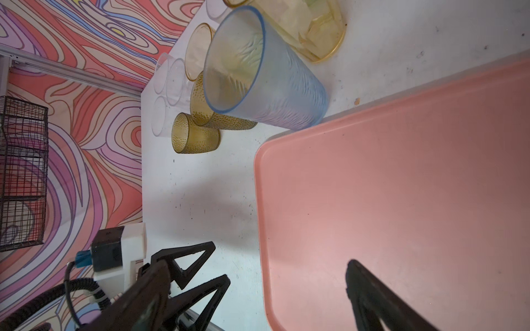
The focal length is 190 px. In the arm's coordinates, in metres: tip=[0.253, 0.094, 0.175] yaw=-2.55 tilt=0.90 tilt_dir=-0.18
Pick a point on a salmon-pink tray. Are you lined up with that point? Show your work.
Salmon-pink tray: at (398, 187)
Where the gripper would land if lowered straight down: (351, 226)
Error right in the image ≈ 0.047 m
Error up in the image ≈ 0.041 m
Image right, in the arm's axes = (cos(yaw), sin(yaw)) = (cos(-2.55), sin(-2.55)) = (-0.830, -0.558)
Image up, in the arm's axes = (-sin(yaw), cos(yaw)) = (0.558, -0.830)
Move = error right * image right + error up * image up = 0.047 * (-0.830, -0.558) + 0.041 * (0.558, -0.830) = (-0.016, -0.060) m
Target = tip + move = (0.253, 0.094) + (-0.016, -0.060) = (0.237, 0.034) m
Distance to move = sqrt((-0.016)^2 + (-0.060)^2) = 0.062 m
Lined up (within 0.02 m)? 0.062 >= 0.02, so no
